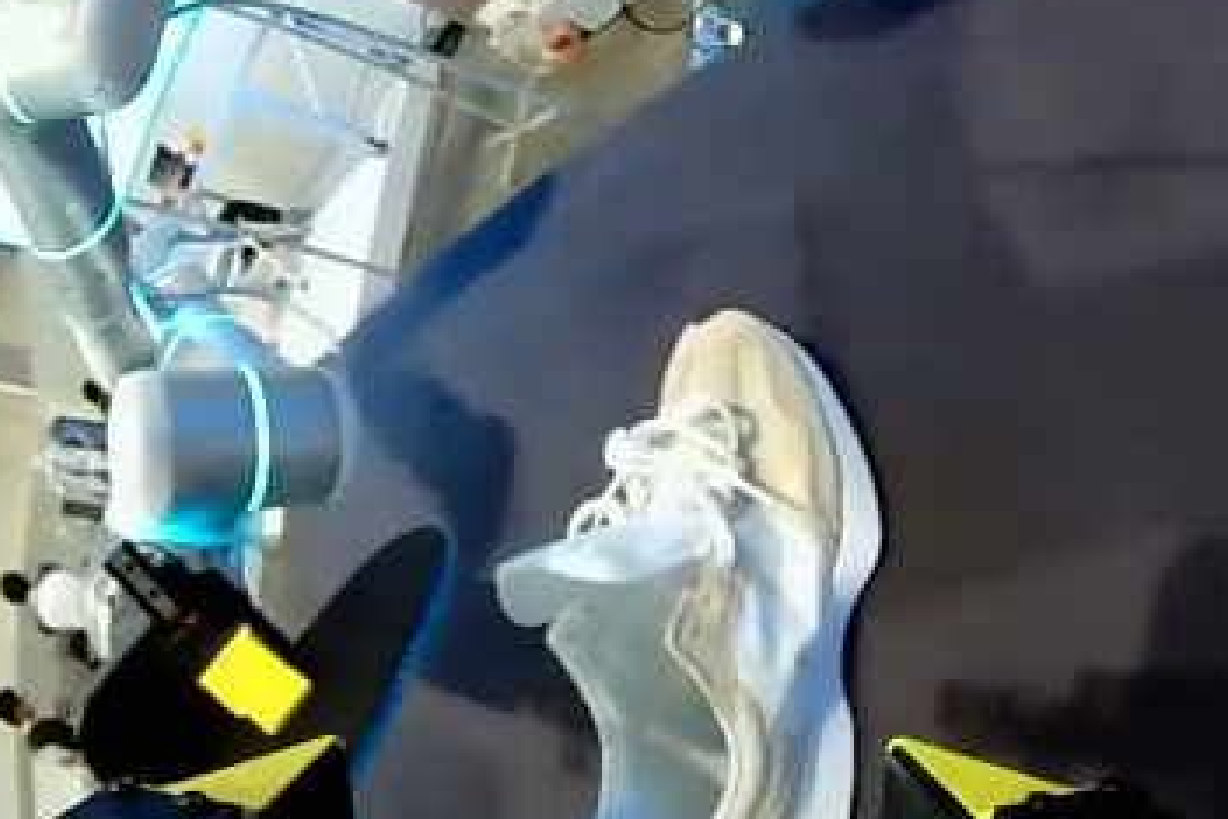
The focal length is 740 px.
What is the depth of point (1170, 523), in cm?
23.4
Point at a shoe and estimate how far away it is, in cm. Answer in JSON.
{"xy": [715, 610], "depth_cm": 28.3}
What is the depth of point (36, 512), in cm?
500.7
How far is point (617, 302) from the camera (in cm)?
52.4
